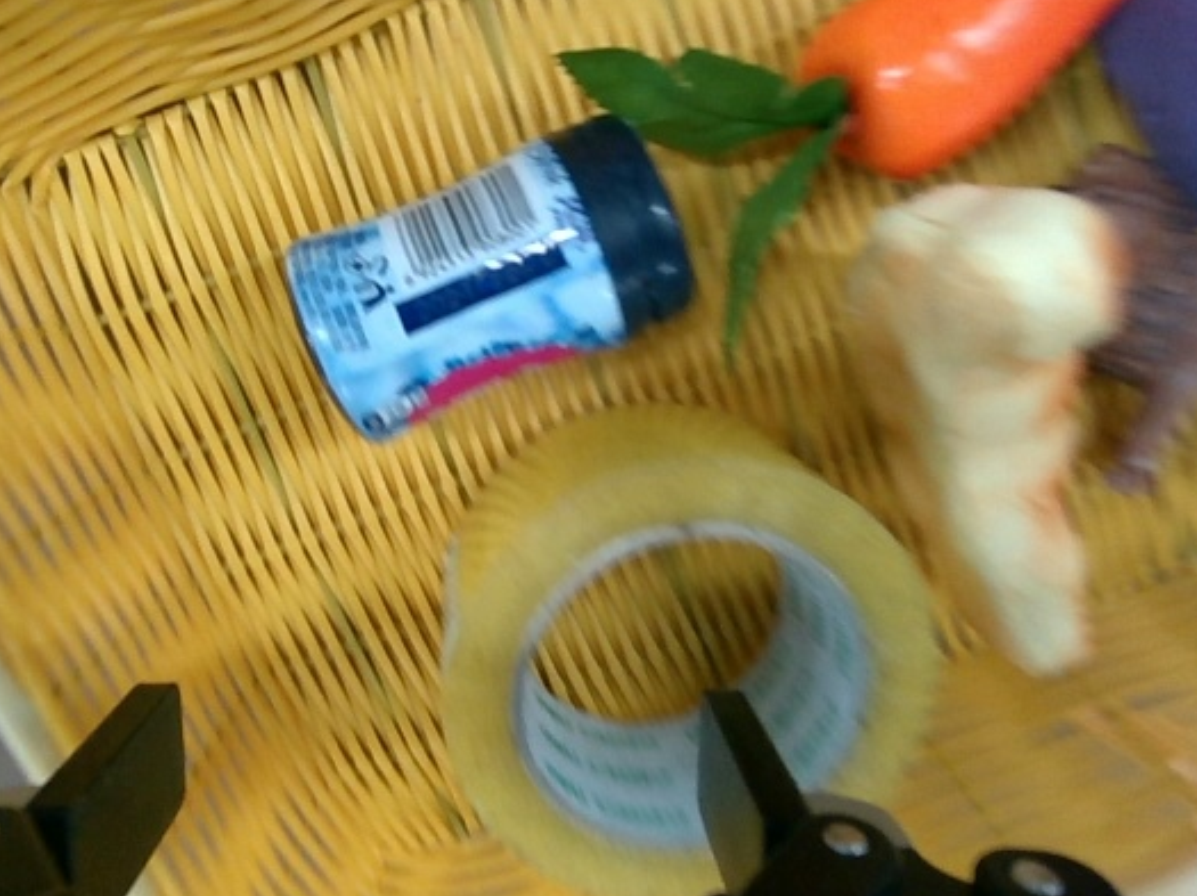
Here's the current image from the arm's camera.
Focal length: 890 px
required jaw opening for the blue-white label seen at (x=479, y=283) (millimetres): 40
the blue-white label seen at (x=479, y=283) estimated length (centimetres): 6.0
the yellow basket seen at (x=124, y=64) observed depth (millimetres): 184
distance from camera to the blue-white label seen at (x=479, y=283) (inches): 6.9
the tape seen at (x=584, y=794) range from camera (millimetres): 211
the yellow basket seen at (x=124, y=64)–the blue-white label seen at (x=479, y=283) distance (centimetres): 8.9
